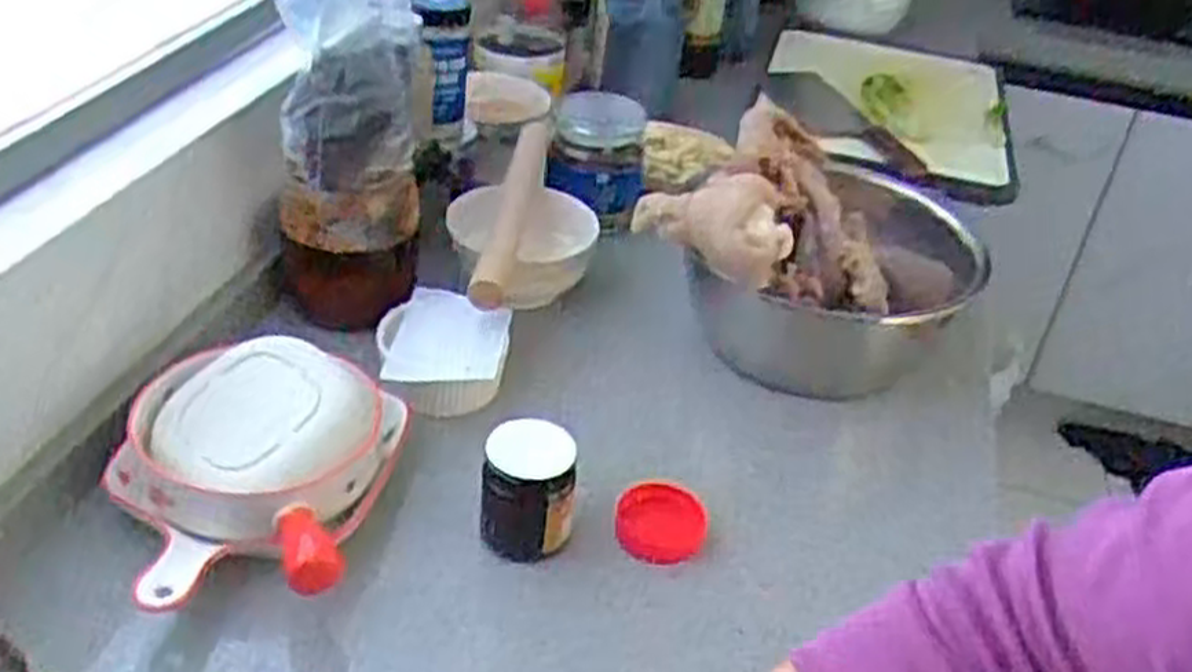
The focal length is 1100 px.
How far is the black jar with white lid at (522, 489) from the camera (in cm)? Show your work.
Opposite edges: (531, 418), (526, 562)
Actual size ≈ 9.2 cm
Size in the image = sqrt((531 - 526)^2 + (562 - 418)^2) = 144 px
Depth = focal length * actual size / size in the image = 1100 * 9.2 / 144 = 70.3 cm
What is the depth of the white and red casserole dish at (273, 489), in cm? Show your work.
Opposite edges: (103, 471), (391, 471)
Actual size ≈ 17.8 cm
Size in the image = 391 - 103 = 288 px
Depth = focal length * actual size / size in the image = 1100 * 17.8 / 288 = 68.0 cm
